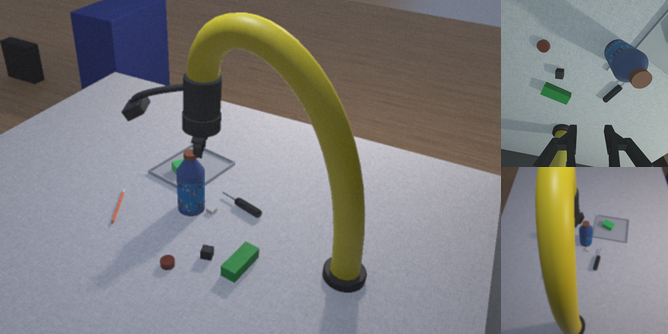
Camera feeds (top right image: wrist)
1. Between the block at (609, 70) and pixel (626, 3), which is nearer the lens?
Depth-wise, of pixel (626, 3) and the block at (609, 70), the nearer is pixel (626, 3).
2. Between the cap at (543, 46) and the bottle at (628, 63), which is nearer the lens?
Depth-wise, of the bottle at (628, 63) and the cap at (543, 46), the nearer is the bottle.
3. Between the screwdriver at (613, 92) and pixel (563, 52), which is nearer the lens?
Depth-wise, of pixel (563, 52) and the screwdriver at (613, 92), the nearer is pixel (563, 52).
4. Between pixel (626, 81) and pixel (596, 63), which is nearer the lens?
Depth-wise, of pixel (596, 63) and pixel (626, 81), the nearer is pixel (626, 81).
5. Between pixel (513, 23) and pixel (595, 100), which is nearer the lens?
Depth-wise, of pixel (595, 100) and pixel (513, 23), the nearer is pixel (513, 23).
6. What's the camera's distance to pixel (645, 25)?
The depth at pixel (645, 25) is 10.2 in.
